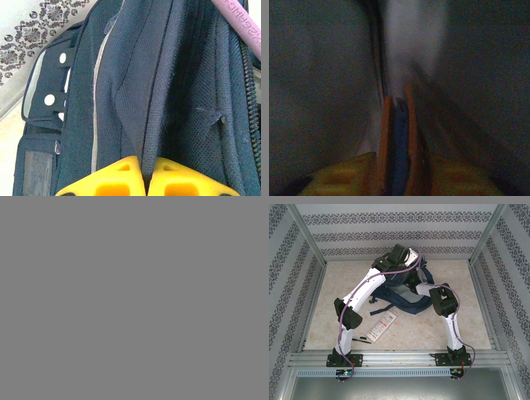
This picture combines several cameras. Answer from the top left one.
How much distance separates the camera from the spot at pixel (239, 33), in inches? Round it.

3 in, roughly.

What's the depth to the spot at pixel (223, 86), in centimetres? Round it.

Approximately 8 cm.

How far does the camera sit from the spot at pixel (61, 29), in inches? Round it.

Maybe 18 in.

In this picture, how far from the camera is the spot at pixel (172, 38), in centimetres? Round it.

9 cm from the camera.

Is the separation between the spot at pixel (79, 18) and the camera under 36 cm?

No.

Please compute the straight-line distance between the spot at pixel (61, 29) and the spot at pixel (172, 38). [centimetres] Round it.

Looks like 43 cm.

